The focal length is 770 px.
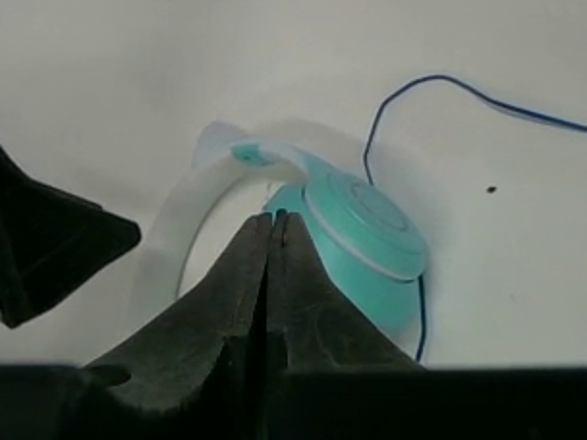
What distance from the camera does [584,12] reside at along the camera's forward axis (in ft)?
1.168

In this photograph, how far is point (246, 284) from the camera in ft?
0.346

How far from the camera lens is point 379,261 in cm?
33.9

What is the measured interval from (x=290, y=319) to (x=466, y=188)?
30.0 centimetres

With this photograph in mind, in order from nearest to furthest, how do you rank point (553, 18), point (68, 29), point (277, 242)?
point (277, 242)
point (553, 18)
point (68, 29)

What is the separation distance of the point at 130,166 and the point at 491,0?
0.265m

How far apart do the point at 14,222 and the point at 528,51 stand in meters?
0.256

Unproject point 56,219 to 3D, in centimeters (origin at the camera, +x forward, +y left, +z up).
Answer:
(36.1, 11.1, 0.1)

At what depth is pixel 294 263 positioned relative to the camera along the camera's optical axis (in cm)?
11.5

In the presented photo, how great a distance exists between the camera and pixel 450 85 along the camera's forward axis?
1.286 ft

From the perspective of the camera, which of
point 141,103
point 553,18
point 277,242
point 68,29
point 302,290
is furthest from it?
point 68,29

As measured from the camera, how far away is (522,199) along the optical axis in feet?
1.190

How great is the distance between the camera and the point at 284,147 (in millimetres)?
443

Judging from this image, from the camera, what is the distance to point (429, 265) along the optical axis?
0.386 meters

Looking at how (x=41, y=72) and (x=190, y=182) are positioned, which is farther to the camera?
(x=41, y=72)

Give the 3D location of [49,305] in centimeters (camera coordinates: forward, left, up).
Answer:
(36.6, 11.5, -4.0)

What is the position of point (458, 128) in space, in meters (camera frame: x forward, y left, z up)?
(0.386, -0.084, 0.047)

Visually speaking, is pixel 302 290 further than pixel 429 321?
No

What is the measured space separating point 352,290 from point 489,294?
0.072 meters

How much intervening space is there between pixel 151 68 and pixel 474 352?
29.4 cm

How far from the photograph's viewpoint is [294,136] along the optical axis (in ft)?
1.460

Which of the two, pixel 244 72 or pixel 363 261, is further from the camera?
pixel 244 72

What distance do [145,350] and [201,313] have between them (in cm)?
1.2
